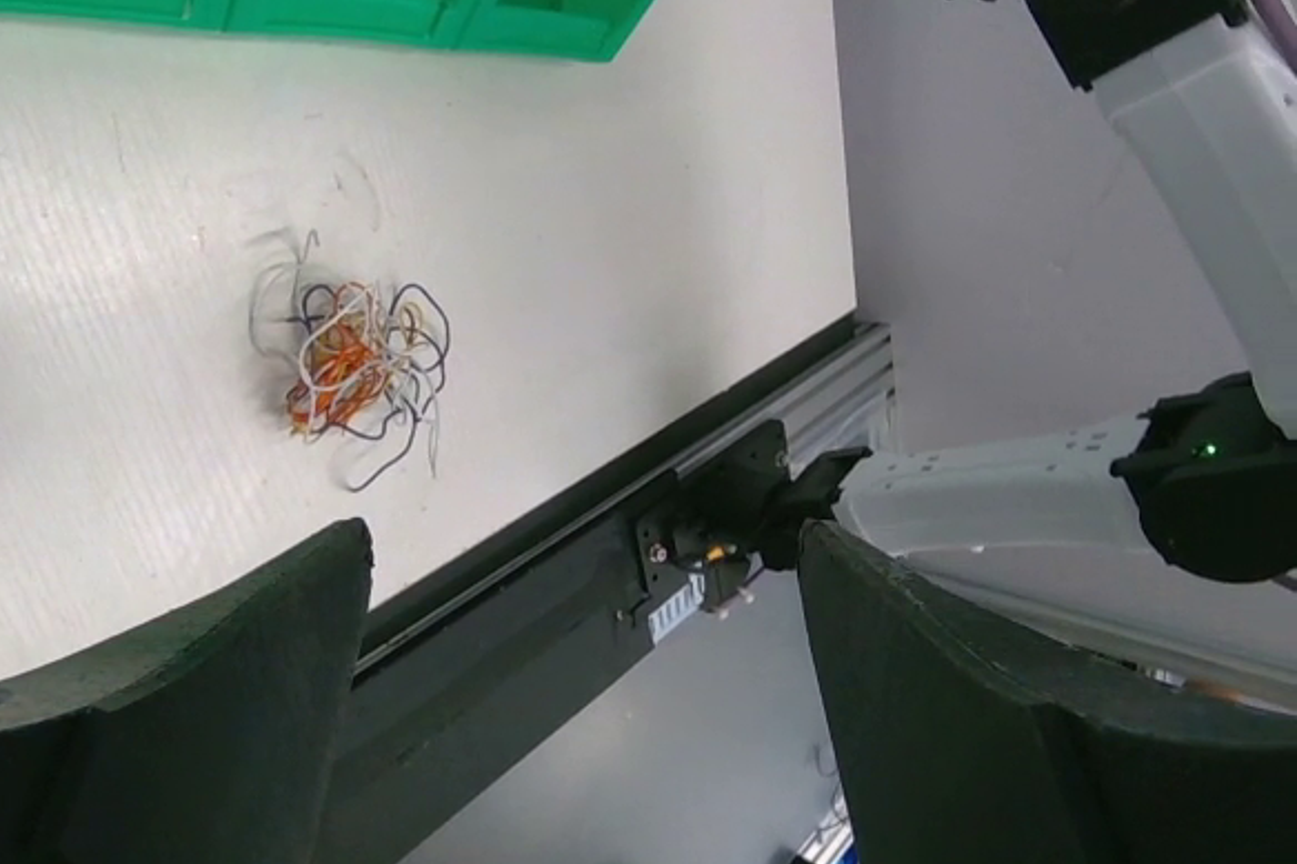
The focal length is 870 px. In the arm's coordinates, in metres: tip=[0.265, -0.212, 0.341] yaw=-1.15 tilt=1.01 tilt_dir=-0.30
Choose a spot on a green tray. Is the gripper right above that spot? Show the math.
Green tray: pixel (434, 3)
Spot straight below the gripper: (39, 374)
Offset right in the picture ≈ 0.174 m
Offset up in the picture ≈ 0.172 m
Picture right, in the arm's axes = (cos(yaw), sin(yaw)) = (cos(-1.15), sin(-1.15)) = (0.408, -0.913)
Picture up, in the arm's axes = (-sin(yaw), cos(yaw)) = (0.913, 0.408)
Move = offset right × picture right + offset up × picture up = 0.174 × (0.408, -0.913) + 0.172 × (0.913, 0.408) = (0.228, -0.089) m
Target = tip + move = (0.265, -0.212) + (0.228, -0.089) = (0.493, -0.301) m
Length of the move = √(0.228² + (-0.089)²) = 0.245 m
Lined up (within 0.02 m)? 0.245 ≥ 0.02, so no
